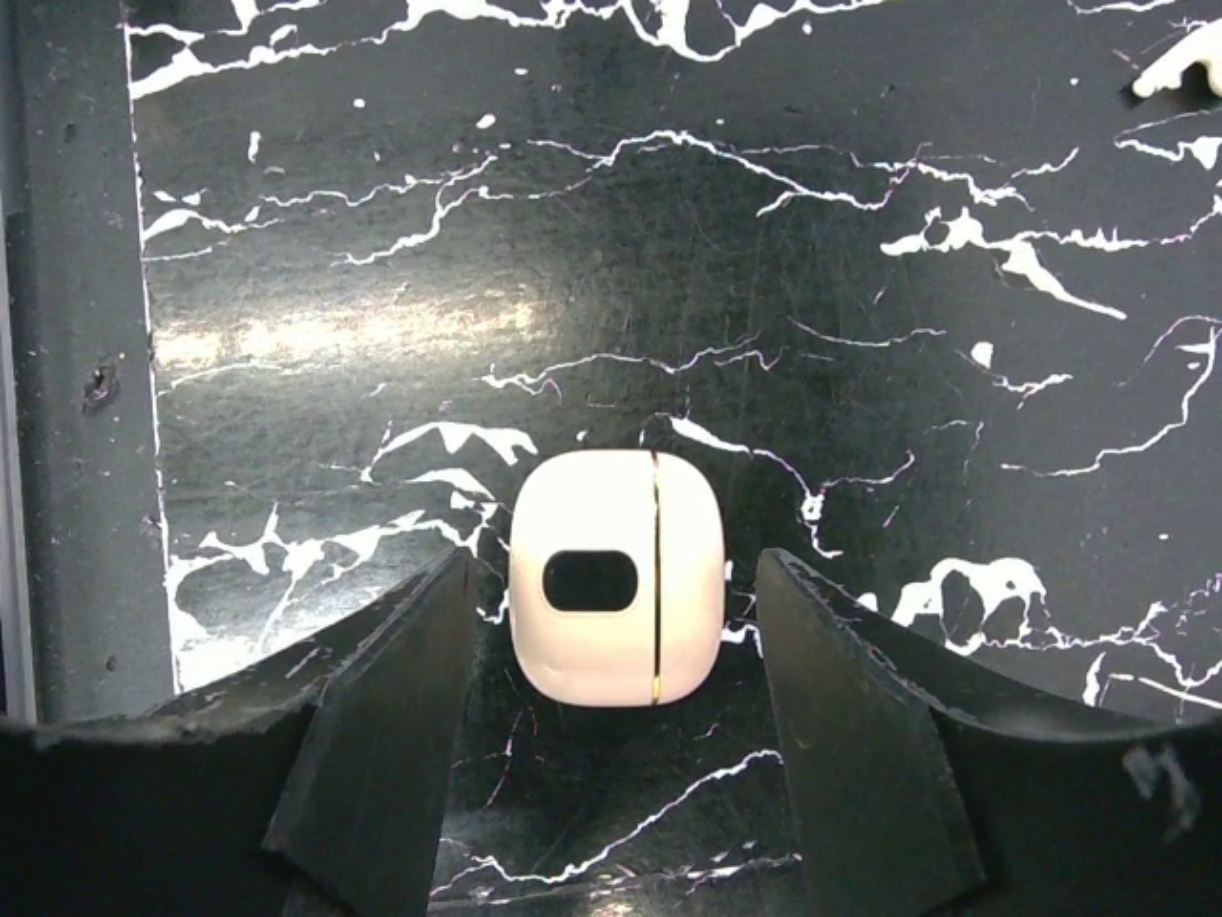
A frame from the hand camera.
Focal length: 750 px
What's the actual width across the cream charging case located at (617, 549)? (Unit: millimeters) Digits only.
44
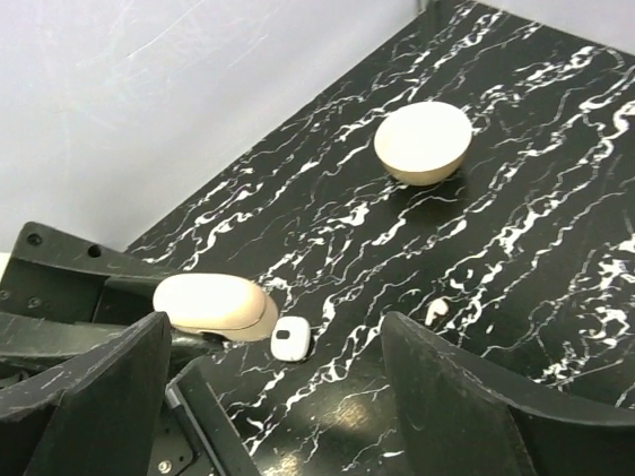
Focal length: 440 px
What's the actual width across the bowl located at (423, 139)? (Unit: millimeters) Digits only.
114
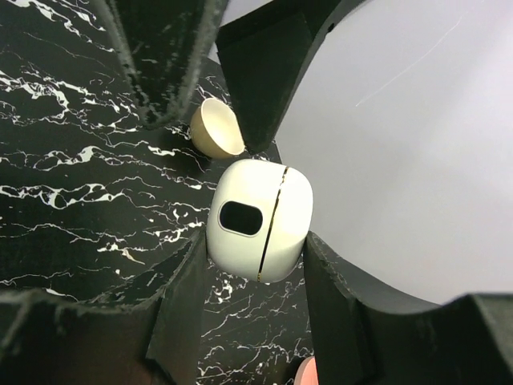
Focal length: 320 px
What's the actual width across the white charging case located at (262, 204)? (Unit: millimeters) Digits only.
43
